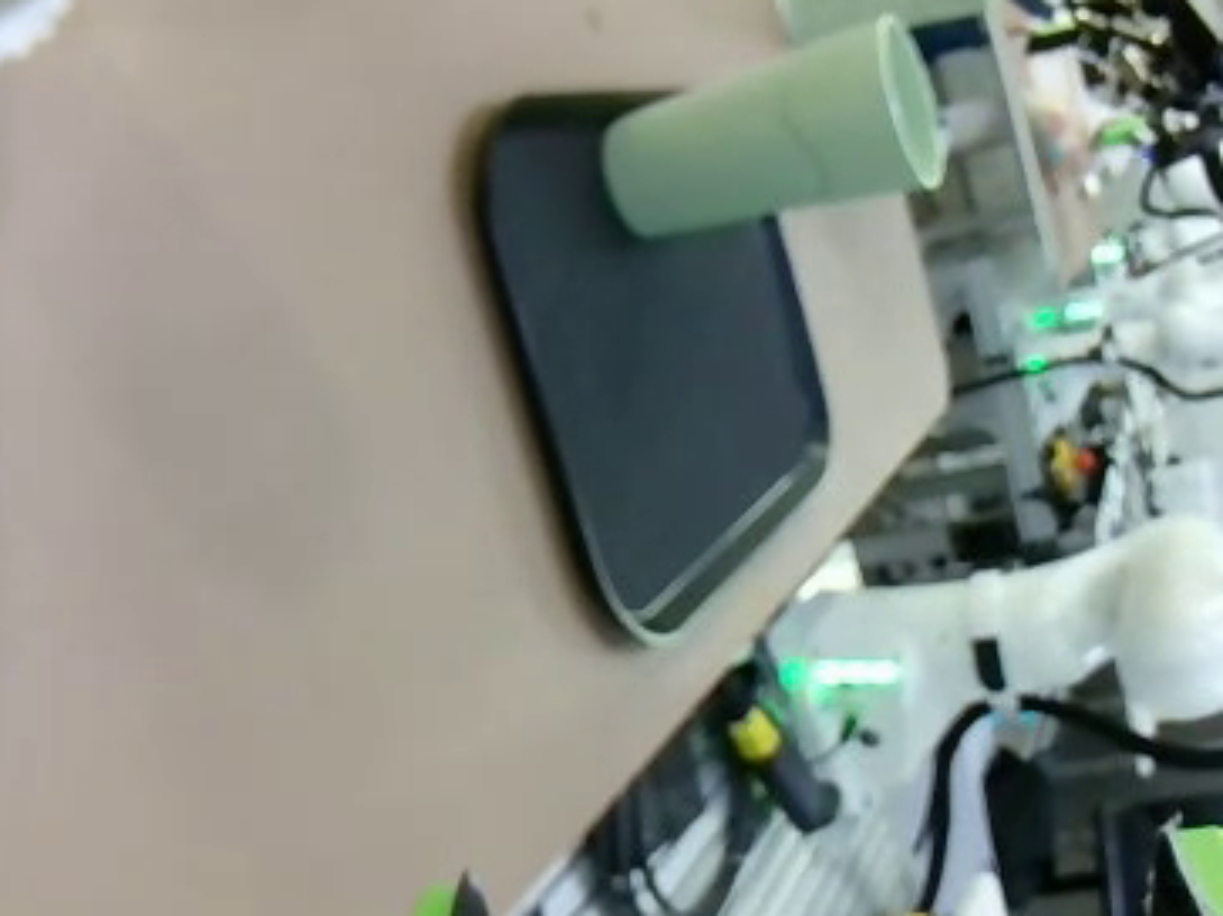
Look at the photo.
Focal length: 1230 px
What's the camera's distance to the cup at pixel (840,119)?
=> About 551 mm.
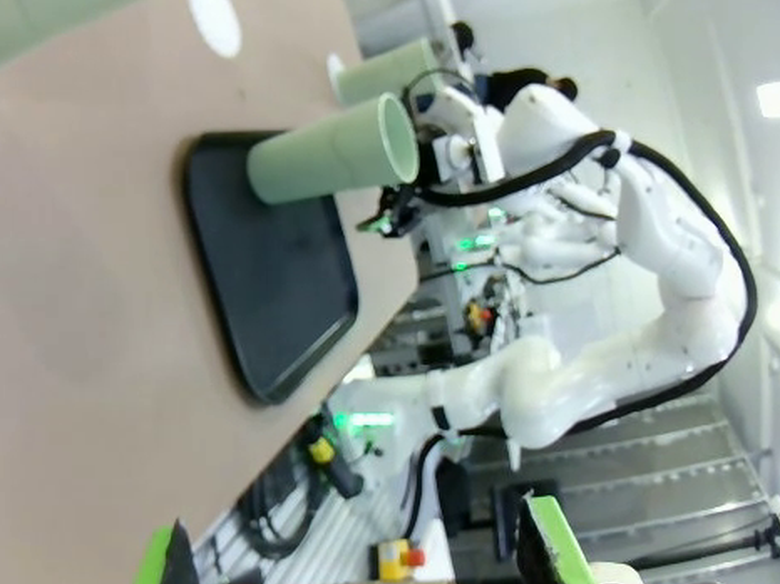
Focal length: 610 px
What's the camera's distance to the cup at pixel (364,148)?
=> About 552 mm.
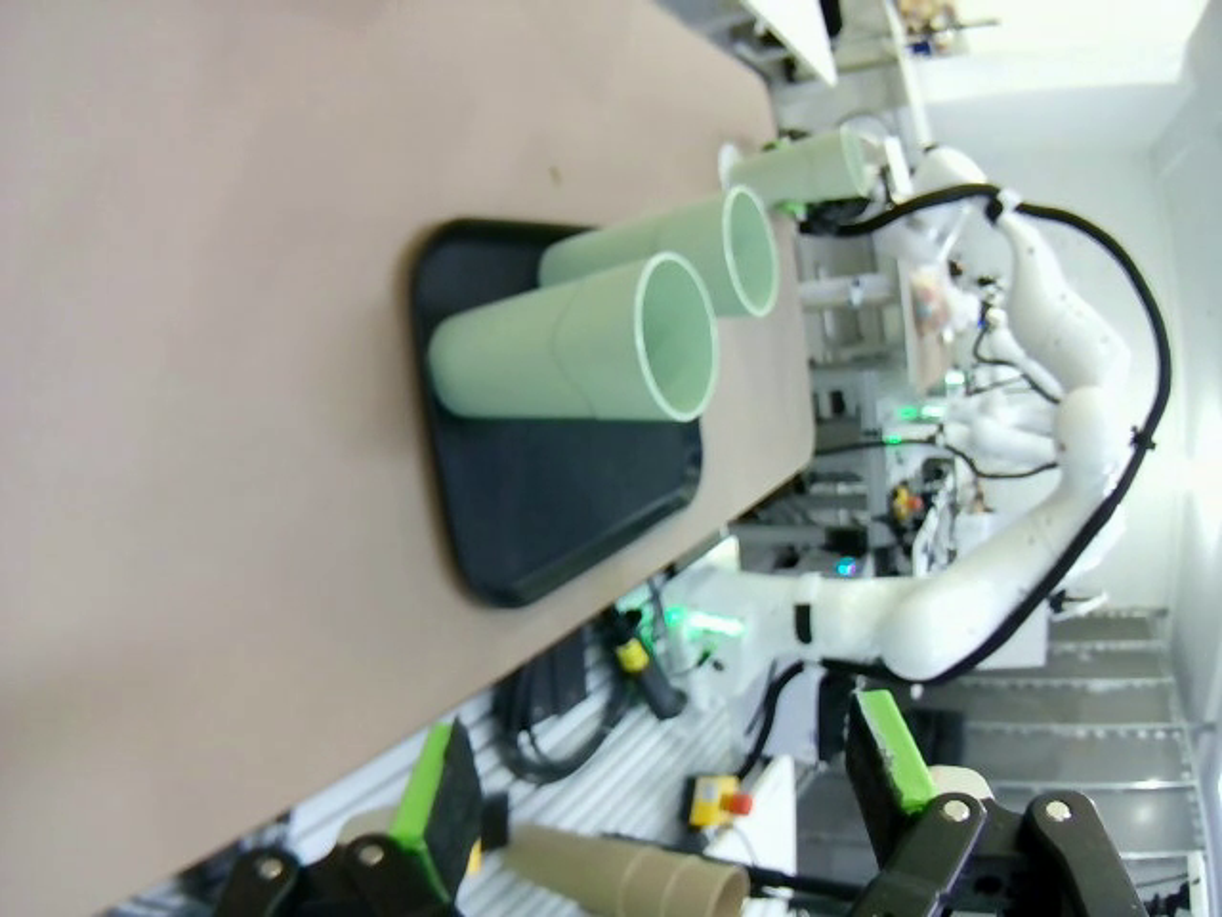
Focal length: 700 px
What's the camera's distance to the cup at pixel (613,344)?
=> About 326 mm.
